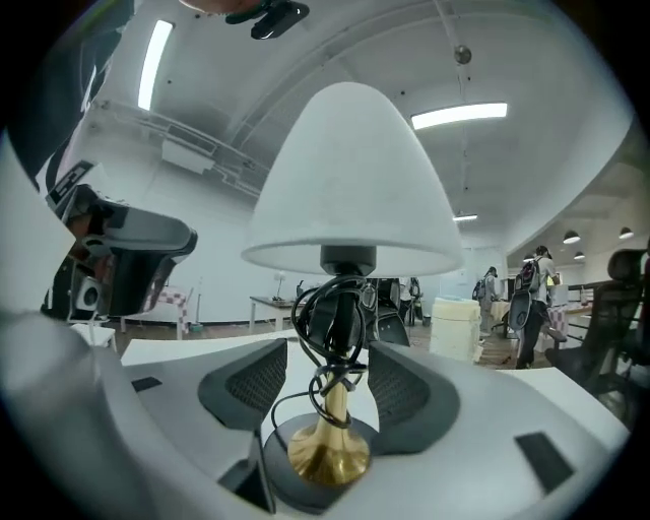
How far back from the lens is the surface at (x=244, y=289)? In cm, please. roughly 303.0 centimeters
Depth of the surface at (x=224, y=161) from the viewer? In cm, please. roughly 218.9 centimeters
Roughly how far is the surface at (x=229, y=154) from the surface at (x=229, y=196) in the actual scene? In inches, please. roughly 34.2 inches
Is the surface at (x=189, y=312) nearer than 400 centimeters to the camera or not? yep
